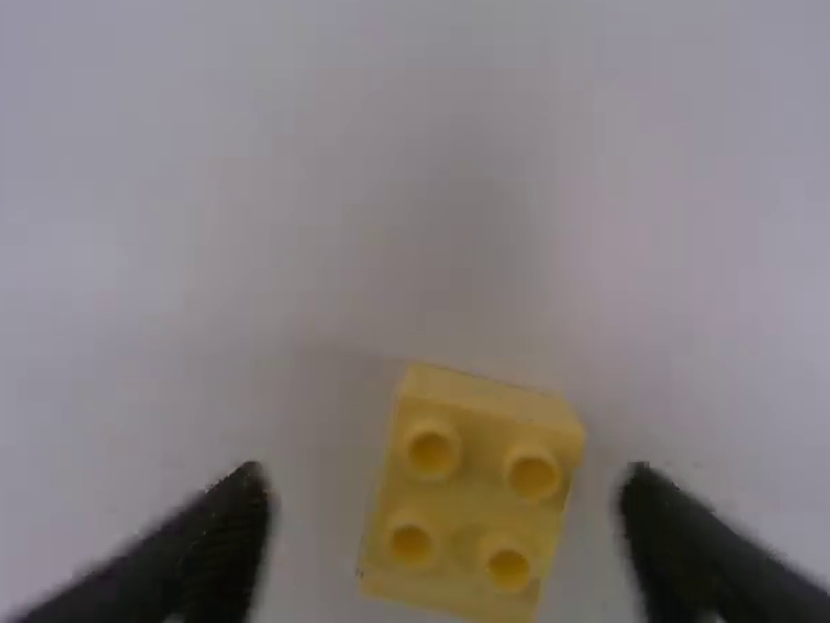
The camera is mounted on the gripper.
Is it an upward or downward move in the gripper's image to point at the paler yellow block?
up
